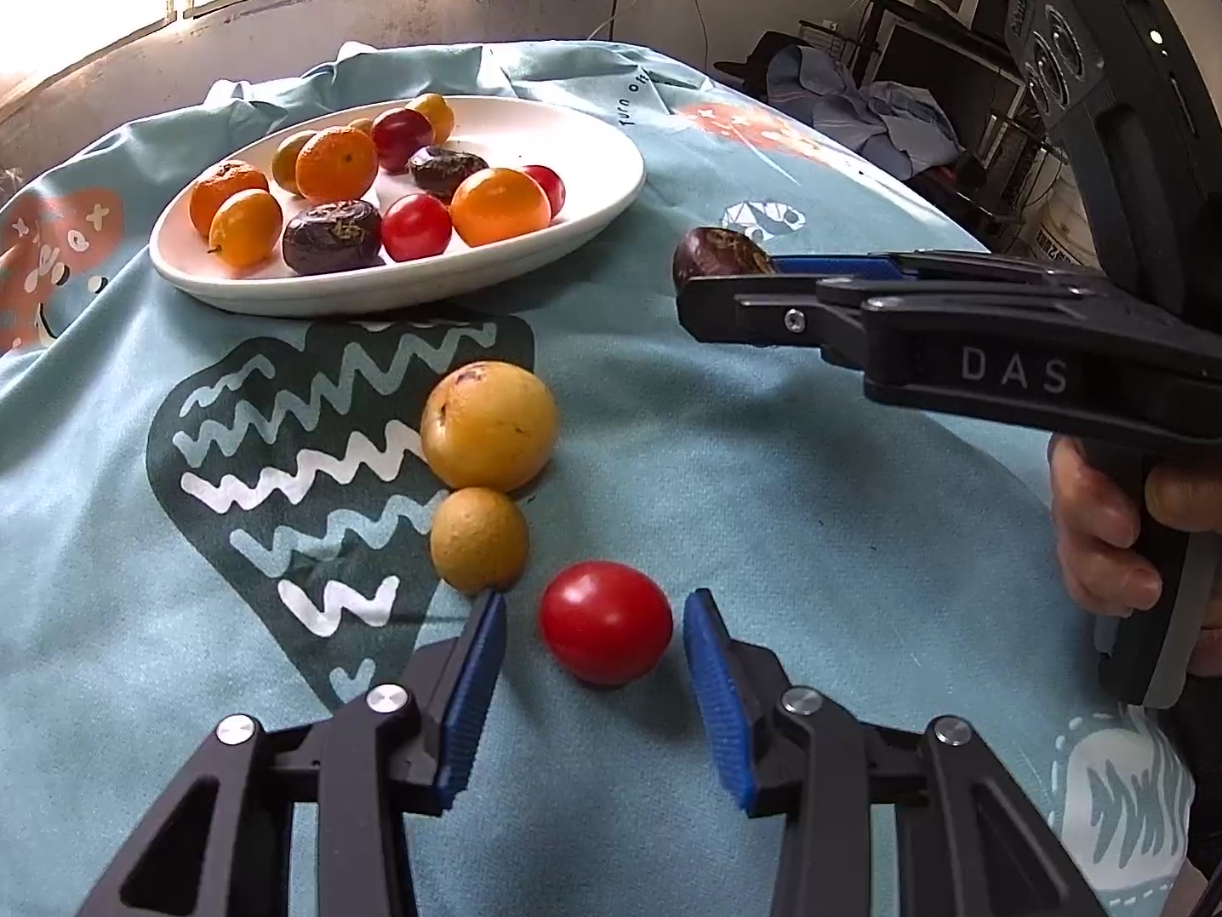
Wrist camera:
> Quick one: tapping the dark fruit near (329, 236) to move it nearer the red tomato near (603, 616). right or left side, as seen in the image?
Left.
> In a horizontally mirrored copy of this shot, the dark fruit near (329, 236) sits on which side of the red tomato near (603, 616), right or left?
Right.
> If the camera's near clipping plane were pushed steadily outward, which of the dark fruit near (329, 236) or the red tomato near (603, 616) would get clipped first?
The red tomato.
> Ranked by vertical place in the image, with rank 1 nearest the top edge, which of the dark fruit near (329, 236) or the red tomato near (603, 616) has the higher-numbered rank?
The red tomato.
